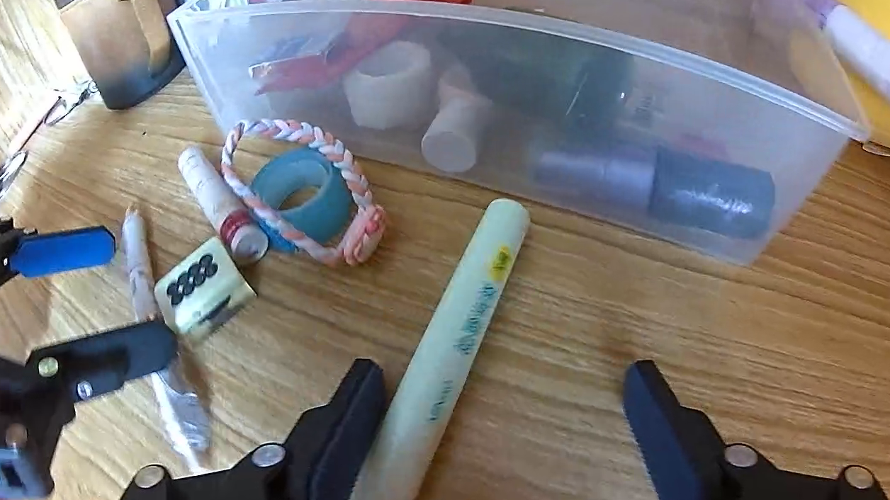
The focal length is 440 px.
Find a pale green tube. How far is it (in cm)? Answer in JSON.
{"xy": [453, 357], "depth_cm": 11.5}
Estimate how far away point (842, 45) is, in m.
0.131
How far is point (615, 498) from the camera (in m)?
0.104
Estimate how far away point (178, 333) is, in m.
0.117
